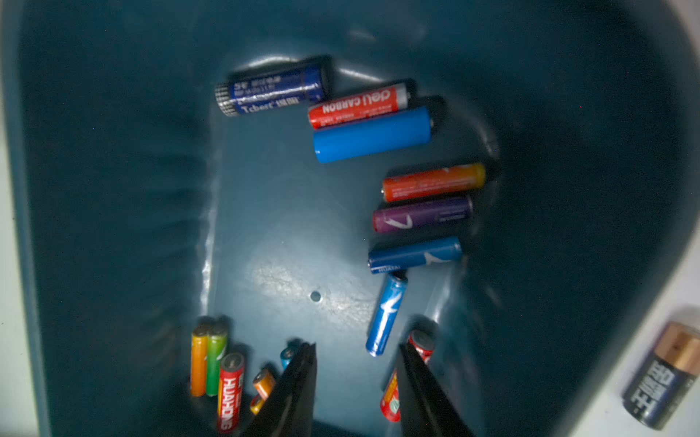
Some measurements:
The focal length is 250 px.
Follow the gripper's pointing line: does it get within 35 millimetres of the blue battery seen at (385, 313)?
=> Yes
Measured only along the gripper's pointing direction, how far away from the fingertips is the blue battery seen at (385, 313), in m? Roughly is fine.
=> 0.03 metres
